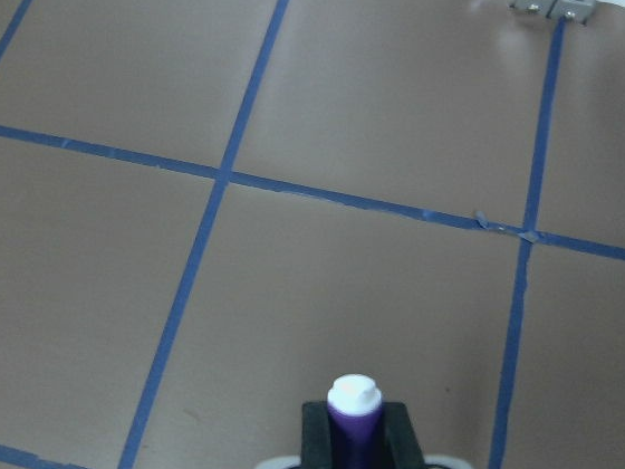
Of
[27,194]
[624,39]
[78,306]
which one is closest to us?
[78,306]

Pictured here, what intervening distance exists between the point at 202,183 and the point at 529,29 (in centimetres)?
31.8

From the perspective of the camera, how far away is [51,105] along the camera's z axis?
17.88 inches

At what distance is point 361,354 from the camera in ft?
1.22

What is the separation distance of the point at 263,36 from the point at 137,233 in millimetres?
211

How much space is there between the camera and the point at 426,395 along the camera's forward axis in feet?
1.18

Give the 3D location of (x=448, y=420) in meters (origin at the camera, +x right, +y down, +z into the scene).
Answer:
(0.093, 0.128, 0.353)

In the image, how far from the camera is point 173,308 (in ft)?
1.27

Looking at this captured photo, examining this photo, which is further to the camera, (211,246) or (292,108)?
(292,108)

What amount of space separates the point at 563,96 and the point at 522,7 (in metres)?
0.09

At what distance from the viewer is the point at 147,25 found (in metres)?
0.48

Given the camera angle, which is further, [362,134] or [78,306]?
[362,134]

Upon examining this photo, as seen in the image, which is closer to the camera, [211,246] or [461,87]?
[211,246]

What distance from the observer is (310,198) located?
41.5 centimetres

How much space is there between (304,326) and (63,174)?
9.35 inches

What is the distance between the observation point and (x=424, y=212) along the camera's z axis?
0.41 m

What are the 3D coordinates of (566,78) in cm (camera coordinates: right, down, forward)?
(21.7, -13.3, 44.5)

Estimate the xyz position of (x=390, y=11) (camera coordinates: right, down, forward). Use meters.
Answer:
(0.071, -0.203, 0.477)

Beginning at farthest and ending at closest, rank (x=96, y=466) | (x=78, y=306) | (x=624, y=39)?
(x=624, y=39) → (x=78, y=306) → (x=96, y=466)

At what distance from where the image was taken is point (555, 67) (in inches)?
17.69

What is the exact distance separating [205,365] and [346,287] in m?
0.12

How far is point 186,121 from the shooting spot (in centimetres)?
44.4

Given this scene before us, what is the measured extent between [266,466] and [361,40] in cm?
42.0
